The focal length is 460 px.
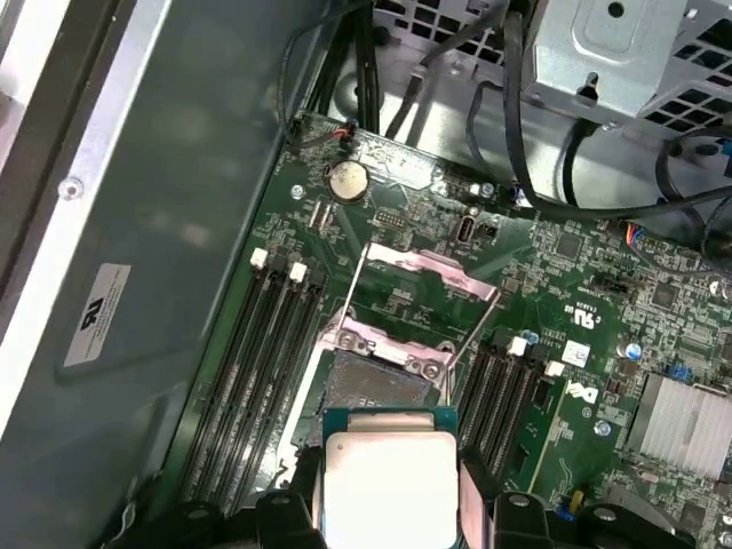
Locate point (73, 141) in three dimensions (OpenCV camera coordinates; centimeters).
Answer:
(-5.8, -2.8, 9.0)

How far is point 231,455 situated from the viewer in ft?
0.771

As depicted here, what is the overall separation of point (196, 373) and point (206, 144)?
130 millimetres

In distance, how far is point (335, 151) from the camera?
0.799ft

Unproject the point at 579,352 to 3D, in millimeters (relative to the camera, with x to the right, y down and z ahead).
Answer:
(115, 39, 241)

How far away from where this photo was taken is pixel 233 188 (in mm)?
202

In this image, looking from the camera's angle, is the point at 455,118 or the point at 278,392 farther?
the point at 455,118

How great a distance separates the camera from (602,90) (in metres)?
0.163

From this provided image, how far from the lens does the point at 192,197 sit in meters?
0.164

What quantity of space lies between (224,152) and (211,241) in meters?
0.041

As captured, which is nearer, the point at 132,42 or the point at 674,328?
the point at 132,42

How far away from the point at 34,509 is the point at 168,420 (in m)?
0.095

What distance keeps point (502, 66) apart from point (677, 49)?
8.5cm

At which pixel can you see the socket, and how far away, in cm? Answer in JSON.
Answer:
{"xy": [378, 383], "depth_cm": 23.7}

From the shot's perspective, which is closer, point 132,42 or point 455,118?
point 132,42

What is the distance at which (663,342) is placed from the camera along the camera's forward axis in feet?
0.796

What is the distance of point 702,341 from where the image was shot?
9.56 inches

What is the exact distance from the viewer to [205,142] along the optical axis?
157 mm
